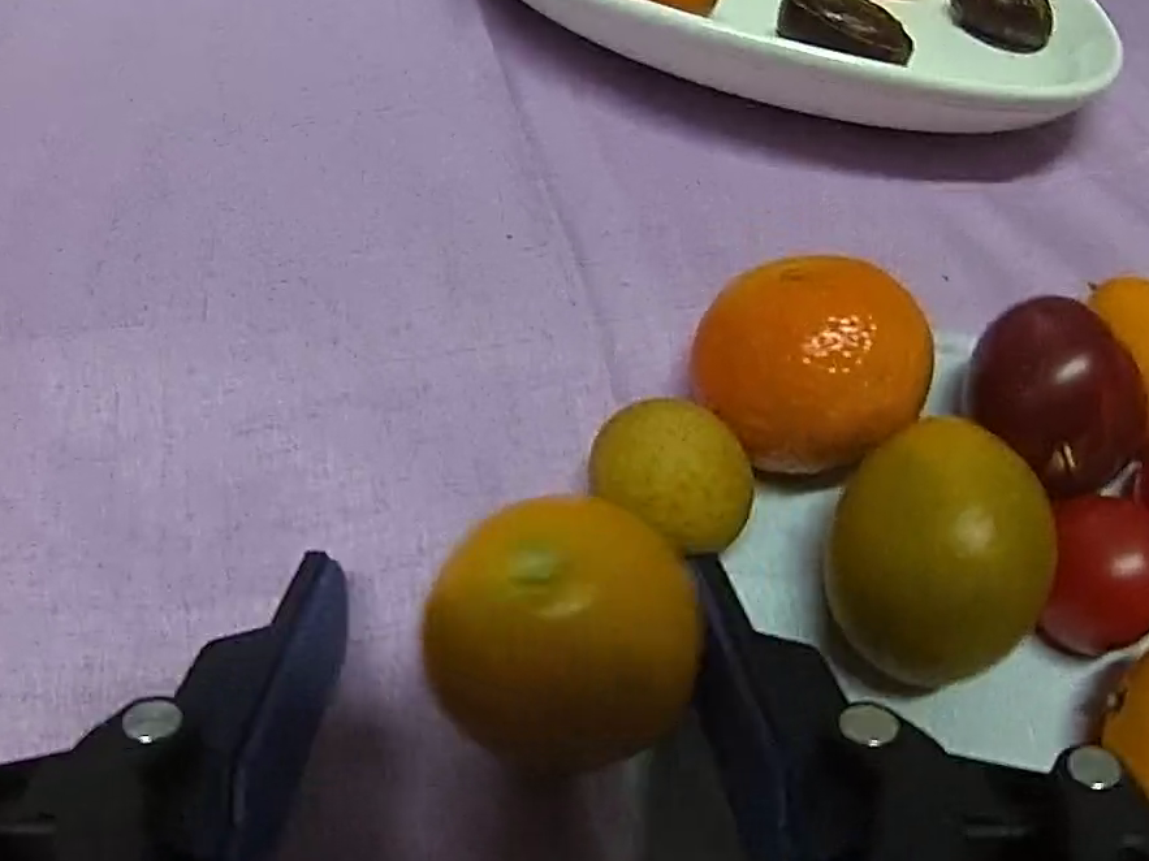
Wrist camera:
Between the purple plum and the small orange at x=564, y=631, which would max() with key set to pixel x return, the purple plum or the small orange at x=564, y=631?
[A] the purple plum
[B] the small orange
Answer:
A
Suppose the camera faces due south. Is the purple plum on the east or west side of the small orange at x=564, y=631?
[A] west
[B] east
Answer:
A
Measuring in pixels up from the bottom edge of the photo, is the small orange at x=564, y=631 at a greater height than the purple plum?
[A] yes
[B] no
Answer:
B
